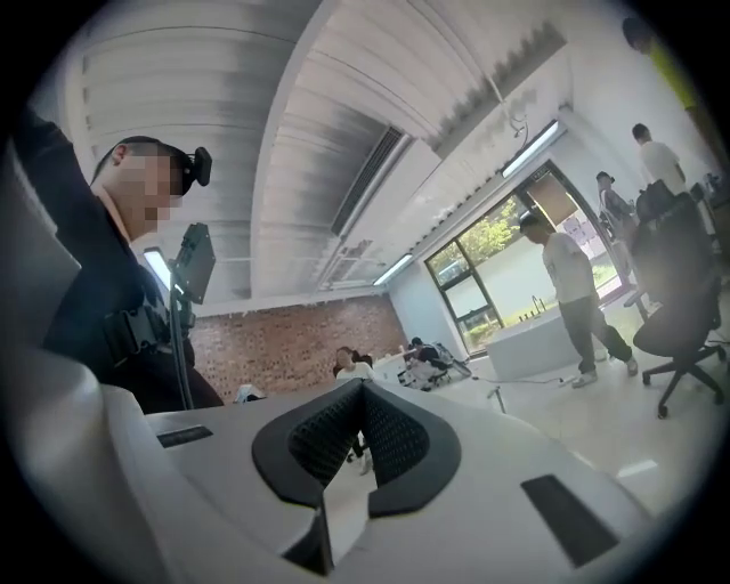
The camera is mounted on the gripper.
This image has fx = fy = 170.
Estimate how far from the lens pixel column 298, row 346 is. In m, please.
Answer: It's 5.60 m away.
Please tell me whether pixel column 283, row 228 or pixel column 331, row 342 is farther from the camera.
Answer: Probably pixel column 331, row 342.
What's the 3D distance pixel column 430, row 310 to pixel column 443, row 388 in m?
Answer: 3.17 m or so.
How much distance separates the camera from pixel column 430, row 310 in m?
Answer: 6.84 m from the camera.
Which object lies further away from the lens, pixel column 410, row 314 or pixel column 443, row 388?
Answer: Pixel column 410, row 314 is deeper.
